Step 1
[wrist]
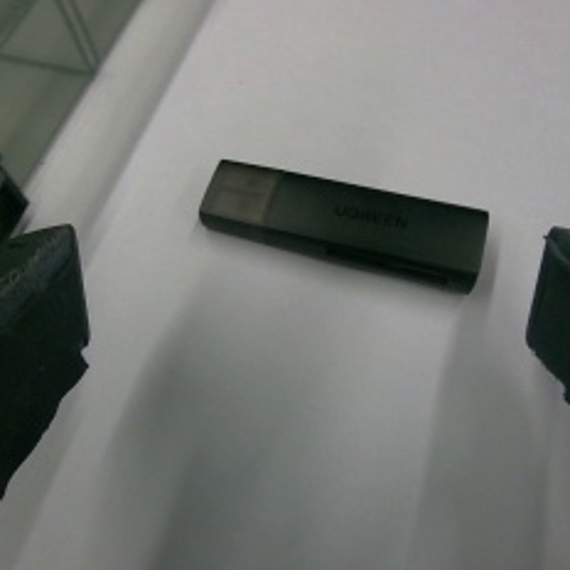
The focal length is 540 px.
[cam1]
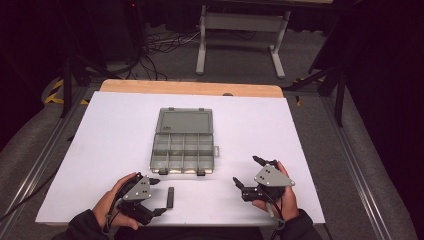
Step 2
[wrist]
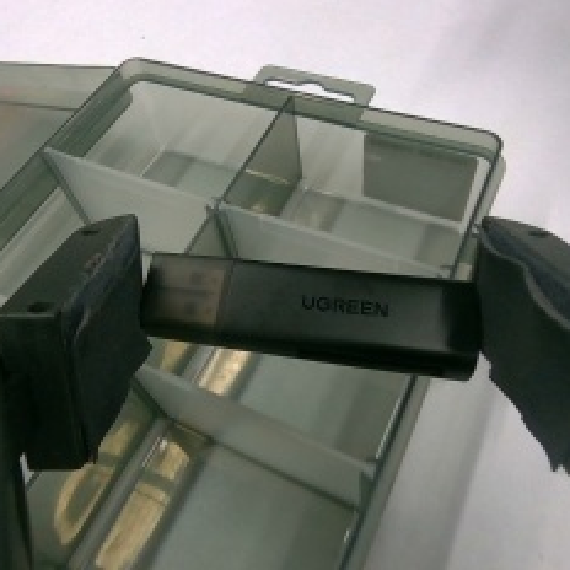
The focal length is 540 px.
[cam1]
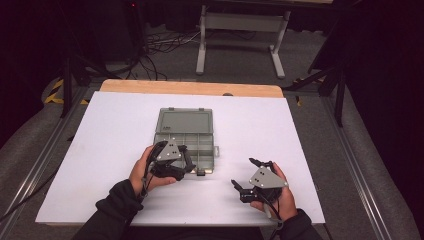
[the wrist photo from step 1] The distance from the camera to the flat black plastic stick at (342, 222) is 11.5 centimetres.
